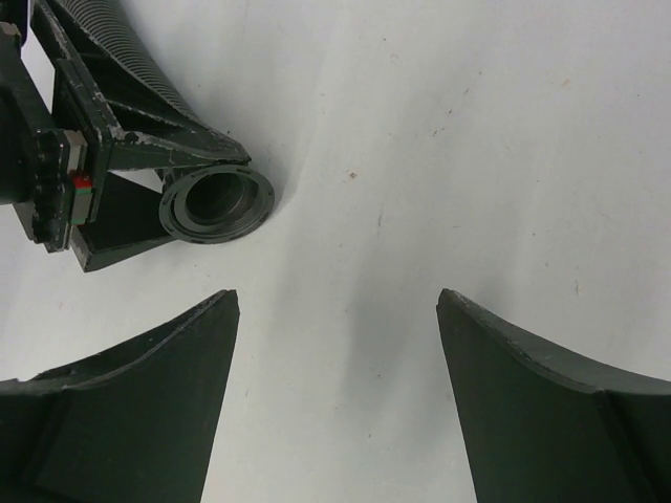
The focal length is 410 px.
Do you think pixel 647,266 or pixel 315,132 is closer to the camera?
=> Pixel 647,266
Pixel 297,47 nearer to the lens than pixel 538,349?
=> No
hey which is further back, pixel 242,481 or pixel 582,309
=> Pixel 242,481
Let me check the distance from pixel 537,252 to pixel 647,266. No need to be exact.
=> ~2 in
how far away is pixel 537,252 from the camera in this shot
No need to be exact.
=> ~9 in
